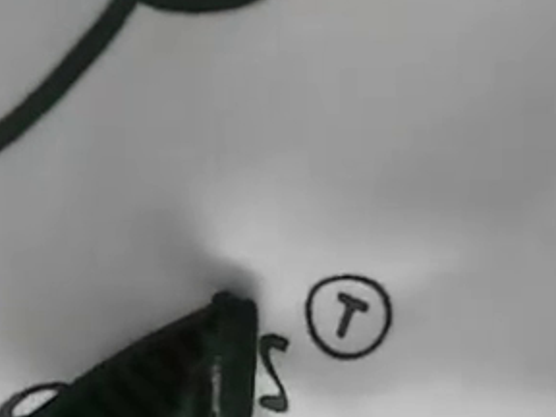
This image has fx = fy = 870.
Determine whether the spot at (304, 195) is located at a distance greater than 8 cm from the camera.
Yep.

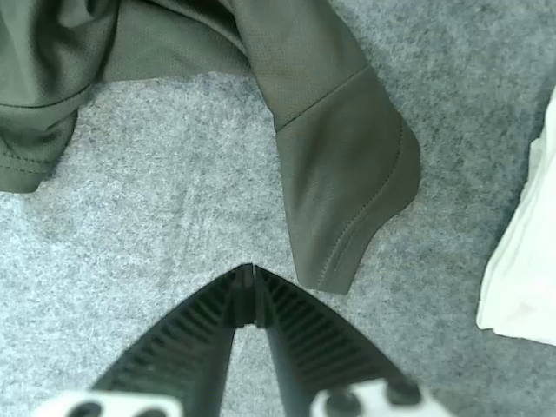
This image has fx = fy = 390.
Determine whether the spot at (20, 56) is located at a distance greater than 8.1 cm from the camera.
Yep.

